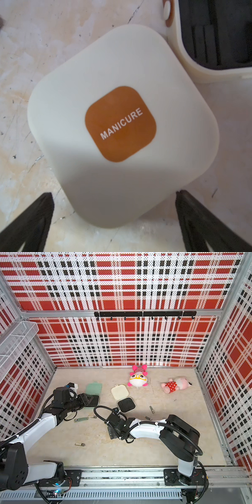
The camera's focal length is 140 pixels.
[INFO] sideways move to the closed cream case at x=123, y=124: Right 0.7 centimeters
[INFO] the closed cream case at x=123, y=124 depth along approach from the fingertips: 2.2 centimeters
